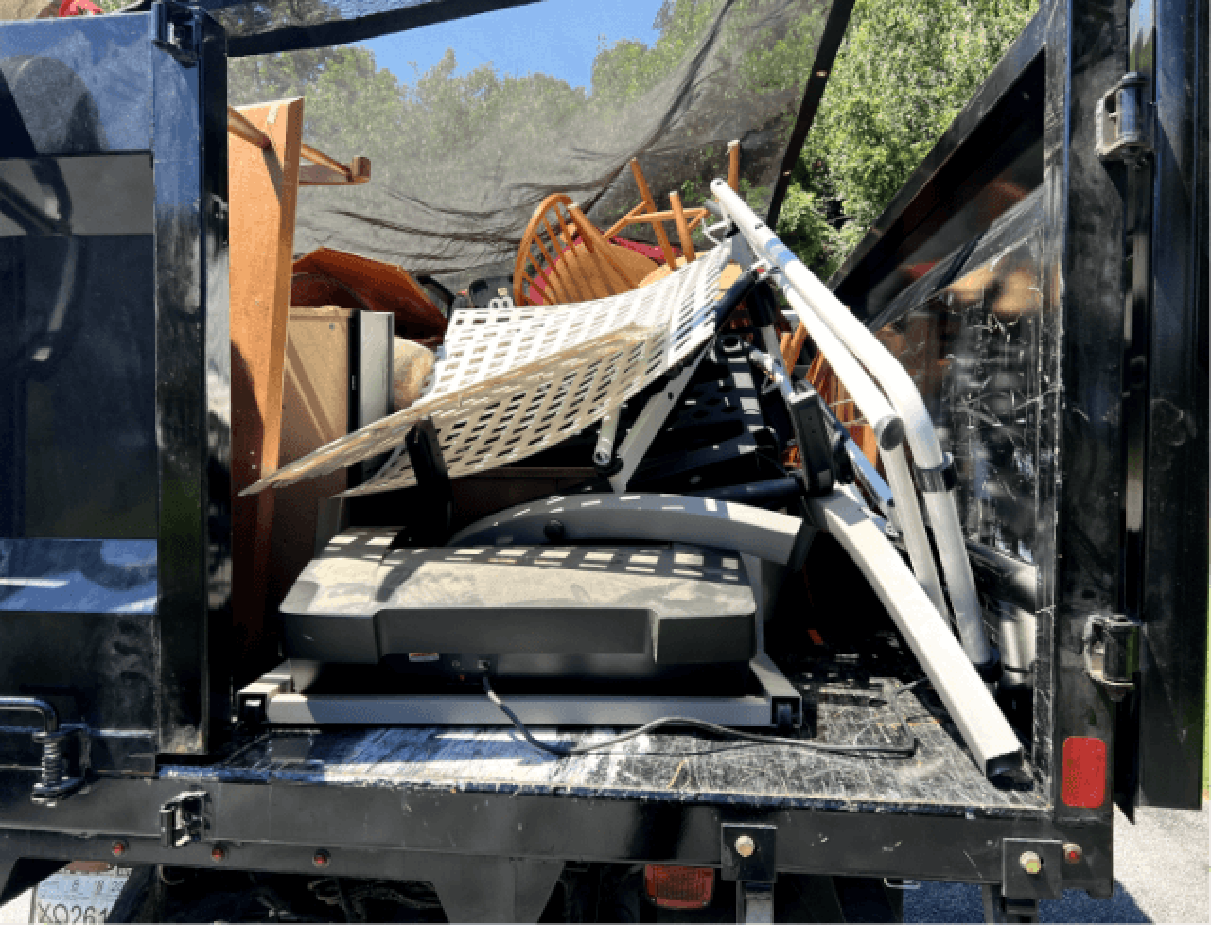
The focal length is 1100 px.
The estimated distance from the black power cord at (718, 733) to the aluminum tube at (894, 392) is 0.6 meters.
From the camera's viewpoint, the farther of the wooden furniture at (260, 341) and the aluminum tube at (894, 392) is the wooden furniture.
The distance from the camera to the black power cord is 1.6 meters.
